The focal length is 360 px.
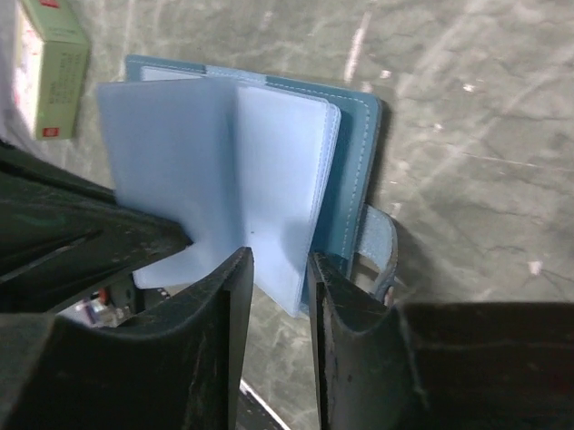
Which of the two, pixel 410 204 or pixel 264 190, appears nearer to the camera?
pixel 410 204

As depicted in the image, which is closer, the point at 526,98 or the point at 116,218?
the point at 526,98

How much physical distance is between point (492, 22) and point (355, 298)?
0.09 m

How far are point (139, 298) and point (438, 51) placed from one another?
0.29 metres

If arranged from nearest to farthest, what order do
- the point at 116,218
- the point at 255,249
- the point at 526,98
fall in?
the point at 526,98
the point at 116,218
the point at 255,249

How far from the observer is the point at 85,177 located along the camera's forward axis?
35.2cm

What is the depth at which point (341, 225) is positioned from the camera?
0.14m

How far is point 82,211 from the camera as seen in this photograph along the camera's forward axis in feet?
0.46

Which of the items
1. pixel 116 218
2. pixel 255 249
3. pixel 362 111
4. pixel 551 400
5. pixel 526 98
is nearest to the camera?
pixel 551 400

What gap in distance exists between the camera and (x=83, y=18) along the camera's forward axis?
0.899ft

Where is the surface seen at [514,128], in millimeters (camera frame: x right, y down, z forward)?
(66, -25, 102)

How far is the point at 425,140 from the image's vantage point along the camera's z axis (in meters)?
0.12

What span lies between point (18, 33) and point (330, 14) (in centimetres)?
27.5

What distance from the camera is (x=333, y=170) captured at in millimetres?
139

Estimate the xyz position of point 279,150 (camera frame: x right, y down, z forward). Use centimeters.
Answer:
(-0.3, -2.7, 14.7)

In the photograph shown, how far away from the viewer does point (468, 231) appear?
11.7 cm

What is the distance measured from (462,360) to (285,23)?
0.15 m

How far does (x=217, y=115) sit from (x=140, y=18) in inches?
4.74

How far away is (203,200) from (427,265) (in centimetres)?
9.9

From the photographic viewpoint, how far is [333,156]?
13.8cm

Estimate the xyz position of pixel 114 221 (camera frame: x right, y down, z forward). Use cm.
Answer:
(-7.1, 0.3, 14.9)

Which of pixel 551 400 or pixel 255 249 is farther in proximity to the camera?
pixel 255 249

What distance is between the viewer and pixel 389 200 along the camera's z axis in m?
0.14
